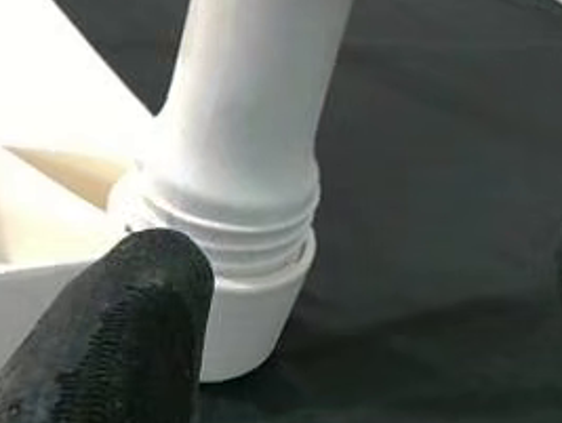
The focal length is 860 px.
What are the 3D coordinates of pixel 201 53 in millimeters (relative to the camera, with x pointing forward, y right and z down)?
(203, -19, -38)

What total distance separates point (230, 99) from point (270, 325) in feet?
0.235

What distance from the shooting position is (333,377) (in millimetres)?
264

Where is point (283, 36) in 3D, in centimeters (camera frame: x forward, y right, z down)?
(19.5, 0.1, -4.1)

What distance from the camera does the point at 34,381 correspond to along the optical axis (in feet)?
0.231

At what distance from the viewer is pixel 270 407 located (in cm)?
24.8

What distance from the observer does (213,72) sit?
0.666ft

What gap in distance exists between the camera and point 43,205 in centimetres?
23.1

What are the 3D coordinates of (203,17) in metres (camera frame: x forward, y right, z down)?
(0.200, -0.018, -0.046)

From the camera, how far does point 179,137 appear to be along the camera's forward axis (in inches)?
8.44

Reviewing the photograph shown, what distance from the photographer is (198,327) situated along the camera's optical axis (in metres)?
0.094

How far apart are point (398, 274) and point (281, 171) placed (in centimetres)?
11.5

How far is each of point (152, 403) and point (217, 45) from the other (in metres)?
0.134

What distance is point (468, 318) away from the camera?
1.011 ft

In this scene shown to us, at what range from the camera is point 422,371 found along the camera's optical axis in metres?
0.279
